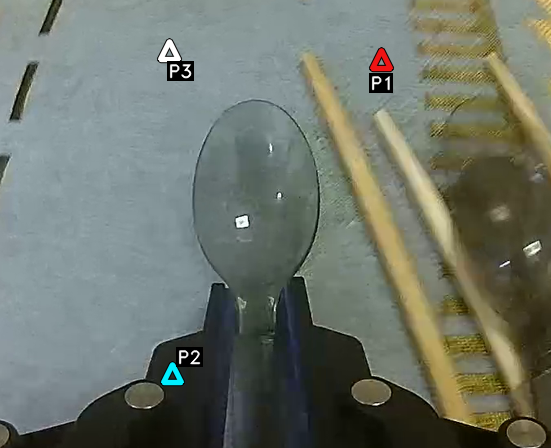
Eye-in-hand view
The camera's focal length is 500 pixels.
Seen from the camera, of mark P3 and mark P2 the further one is mark P3.
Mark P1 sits 0.159 meters from the camera.
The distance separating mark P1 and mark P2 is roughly 0.122 meters.
